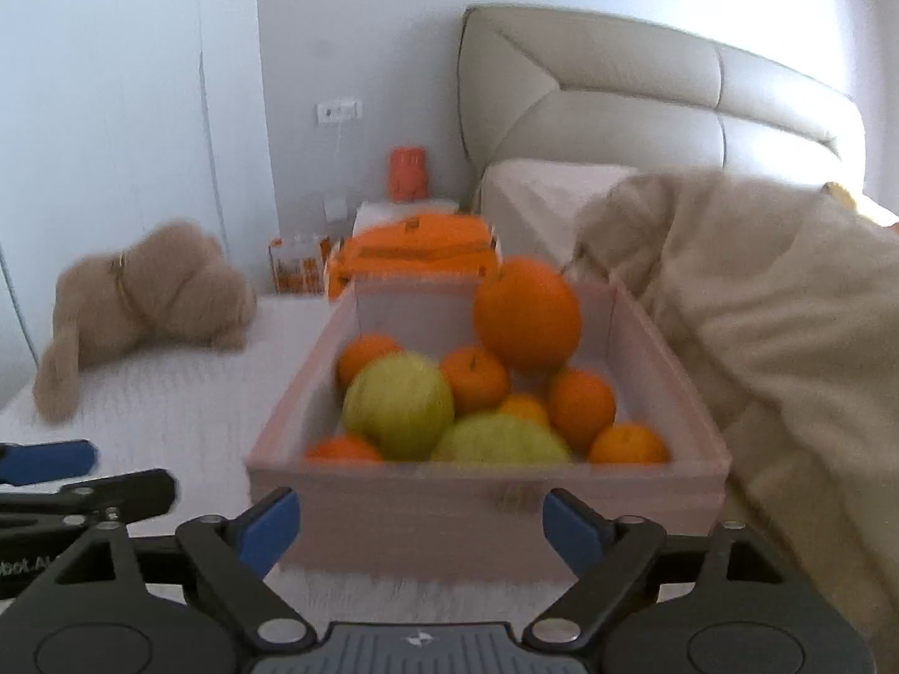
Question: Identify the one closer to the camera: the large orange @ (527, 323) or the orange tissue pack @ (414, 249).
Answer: large orange

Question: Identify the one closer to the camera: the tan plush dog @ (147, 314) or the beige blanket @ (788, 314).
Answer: beige blanket

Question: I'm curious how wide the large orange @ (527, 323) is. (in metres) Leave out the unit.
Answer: 0.073

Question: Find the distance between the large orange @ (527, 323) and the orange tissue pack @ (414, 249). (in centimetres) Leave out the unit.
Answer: 15.8

